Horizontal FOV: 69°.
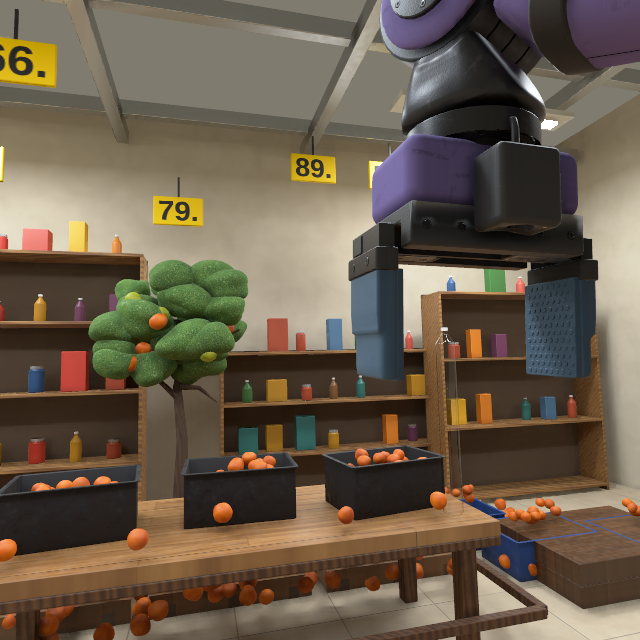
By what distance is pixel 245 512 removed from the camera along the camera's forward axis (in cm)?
230.1

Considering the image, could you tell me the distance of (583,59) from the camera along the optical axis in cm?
20.8

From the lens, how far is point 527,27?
0.678ft

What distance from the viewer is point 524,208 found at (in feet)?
0.657

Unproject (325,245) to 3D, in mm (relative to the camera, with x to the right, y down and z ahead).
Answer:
(65, -882, 5522)

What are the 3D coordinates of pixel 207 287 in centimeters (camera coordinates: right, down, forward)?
(-83.3, -24.1, 345.2)

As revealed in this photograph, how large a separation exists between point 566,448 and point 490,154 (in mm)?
6312

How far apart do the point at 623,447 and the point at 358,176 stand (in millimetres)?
4455

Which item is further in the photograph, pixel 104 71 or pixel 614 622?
pixel 104 71

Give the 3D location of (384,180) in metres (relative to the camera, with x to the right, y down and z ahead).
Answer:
(0.033, -0.072, 0.240)

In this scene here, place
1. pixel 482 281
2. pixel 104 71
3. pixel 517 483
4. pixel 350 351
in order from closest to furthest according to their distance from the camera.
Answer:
pixel 104 71, pixel 350 351, pixel 517 483, pixel 482 281

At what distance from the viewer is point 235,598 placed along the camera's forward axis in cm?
290.4

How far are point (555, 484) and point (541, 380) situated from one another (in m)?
1.176

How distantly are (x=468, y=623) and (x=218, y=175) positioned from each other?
4.729 m

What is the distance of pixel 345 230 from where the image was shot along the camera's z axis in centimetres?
560.3

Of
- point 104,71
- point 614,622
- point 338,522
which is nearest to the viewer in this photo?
point 338,522

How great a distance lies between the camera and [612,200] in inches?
218.24

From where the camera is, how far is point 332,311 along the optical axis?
215.15 inches

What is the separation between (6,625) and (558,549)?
3.312m

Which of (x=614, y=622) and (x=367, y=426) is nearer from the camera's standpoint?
(x=614, y=622)

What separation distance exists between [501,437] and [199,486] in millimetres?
4147

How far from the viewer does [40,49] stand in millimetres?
2890

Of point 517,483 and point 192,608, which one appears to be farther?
point 517,483
